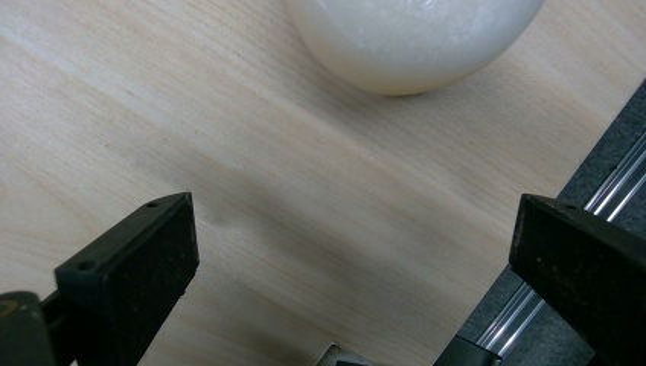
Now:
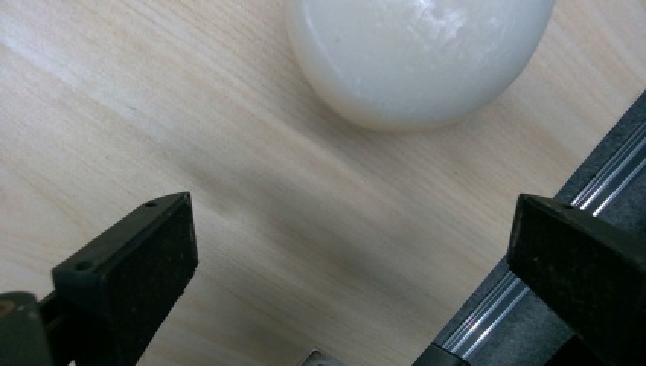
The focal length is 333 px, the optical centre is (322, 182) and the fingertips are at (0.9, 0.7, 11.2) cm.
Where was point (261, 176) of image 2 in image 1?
[265, 156]
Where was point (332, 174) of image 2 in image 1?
[340, 151]
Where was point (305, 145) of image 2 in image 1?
[310, 121]
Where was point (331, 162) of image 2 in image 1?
[338, 138]
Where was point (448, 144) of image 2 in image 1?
[462, 111]
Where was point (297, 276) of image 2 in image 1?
[310, 264]
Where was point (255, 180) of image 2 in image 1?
[259, 161]
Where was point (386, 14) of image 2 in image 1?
out of view
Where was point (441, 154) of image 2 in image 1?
[455, 123]
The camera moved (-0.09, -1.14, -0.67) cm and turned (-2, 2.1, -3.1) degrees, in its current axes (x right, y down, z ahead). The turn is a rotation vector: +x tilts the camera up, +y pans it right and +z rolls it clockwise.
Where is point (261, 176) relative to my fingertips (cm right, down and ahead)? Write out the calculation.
In image 1: (265, 156)
Lens distortion: small
With the camera's turn undone = (265, 156) rotated by (2, -2.1, 3.1) degrees = (254, 141)
Shift in y = 141 - 176 = -35 px
Pixels from centre = 141 - 182 = -41 px
Depth = (focal length * move down - pixels from centre * move ahead) / shift = (333 * (-1.14) - (-41) * (-0.67)) / (-35) = (-379.62 - 27.47) / (-35) = -407.09 / (-35) = 11.6 cm
Right of the camera = (x - centre x) * depth / focal length = (261 - 322) * 11.6 / 333 = -2.1 cm
Down from the camera = (y - centre y) * depth / focal length = (176 - 182) * 11.6 / 333 = -0.2 cm
Offset = (right, down, depth) - fingertips = (-2.1, -0.2, 11.6) - (0.9, 0.7, 11.2) = (-3.0, -0.9, 0.4) cm
Between the fingers? maybe
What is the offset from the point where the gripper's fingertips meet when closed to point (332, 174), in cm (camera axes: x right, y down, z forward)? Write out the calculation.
In image 1: (340, 151)
Lens distortion: small
With the camera's turn undone = (340, 151) rotated by (2, -2.1, 3.1) degrees = (330, 140)
Shift in y = 140 - 174 = -34 px
Pixels from centre = 140 - 182 = -42 px
Depth = (focal length * move down - pixels from centre * move ahead) / shift = (333 * (-1.14) - (-42) * (-0.67)) / (-34) = (-379.62 - 28.14) / (-34) = -407.76 / (-34) = 12.0 cm
Right of the camera = (x - centre x) * depth / focal length = (332 - 322) * 12.0 / 333 = 0.4 cm
Down from the camera = (y - centre y) * depth / focal length = (174 - 182) * 12.0 / 333 = -0.3 cm
Offset = (right, down, depth) - fingertips = (0.4, -0.3, 12.0) - (0.9, 0.7, 11.2) = (-0.5, -1.0, 0.8) cm
Between the fingers? maybe
